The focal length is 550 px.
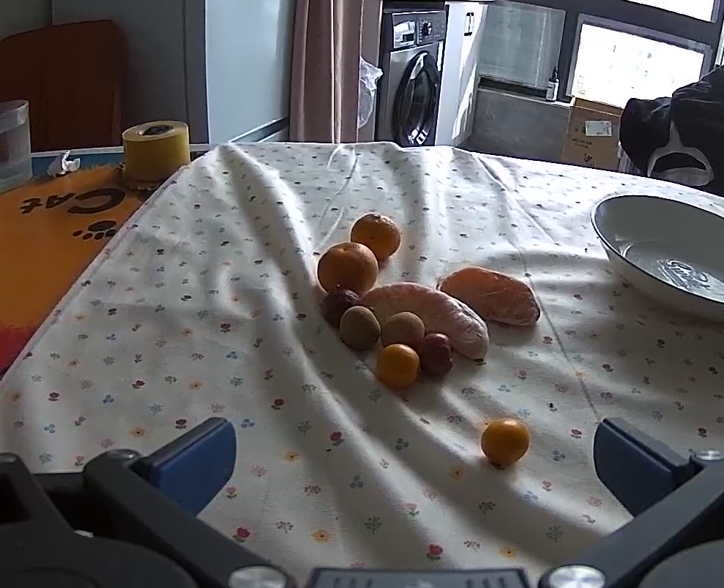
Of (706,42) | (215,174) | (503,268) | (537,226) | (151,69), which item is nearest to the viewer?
(503,268)

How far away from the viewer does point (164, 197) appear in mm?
501

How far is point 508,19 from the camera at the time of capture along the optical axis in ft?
8.80

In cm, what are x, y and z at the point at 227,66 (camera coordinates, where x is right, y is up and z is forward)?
(-29.5, 48.1, 106.5)

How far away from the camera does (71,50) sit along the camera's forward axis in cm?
99.2

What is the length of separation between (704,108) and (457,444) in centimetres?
129.2

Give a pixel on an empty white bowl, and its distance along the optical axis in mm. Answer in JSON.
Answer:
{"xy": [695, 259], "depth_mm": 464}

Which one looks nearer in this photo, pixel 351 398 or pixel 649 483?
pixel 649 483

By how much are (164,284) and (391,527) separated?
255 mm

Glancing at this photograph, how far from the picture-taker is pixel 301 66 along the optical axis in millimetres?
1286

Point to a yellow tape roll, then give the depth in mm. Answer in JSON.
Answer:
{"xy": [157, 153], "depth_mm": 568}

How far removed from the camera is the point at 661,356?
0.35 m

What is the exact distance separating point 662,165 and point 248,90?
3.433ft

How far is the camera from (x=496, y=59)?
2.83m

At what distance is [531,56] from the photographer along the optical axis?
273.9 cm

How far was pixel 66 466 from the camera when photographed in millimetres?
248

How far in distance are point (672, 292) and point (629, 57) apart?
2751 mm

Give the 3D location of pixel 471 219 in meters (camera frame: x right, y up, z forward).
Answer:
(0.106, 0.073, 0.517)

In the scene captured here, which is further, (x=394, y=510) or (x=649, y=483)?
(x=394, y=510)
